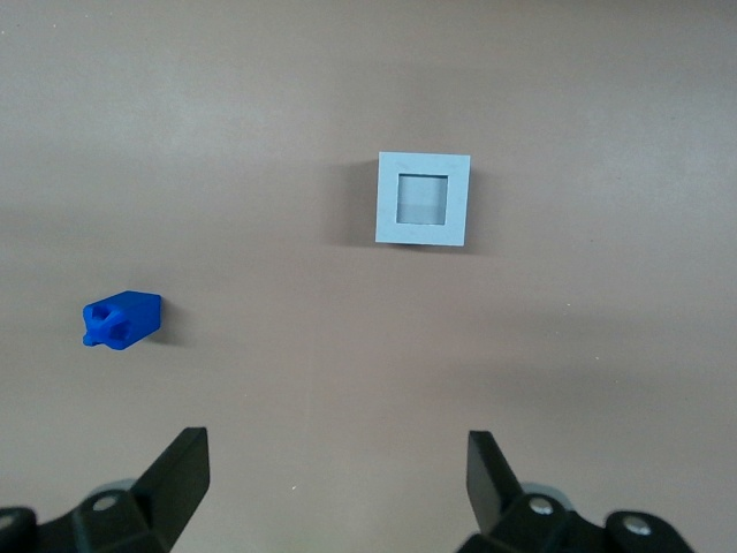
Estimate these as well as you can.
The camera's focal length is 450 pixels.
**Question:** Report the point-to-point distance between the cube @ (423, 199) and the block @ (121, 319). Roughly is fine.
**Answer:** 14 inches

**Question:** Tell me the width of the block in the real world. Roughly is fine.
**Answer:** 4 inches

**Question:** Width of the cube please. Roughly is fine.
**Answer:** 3 inches

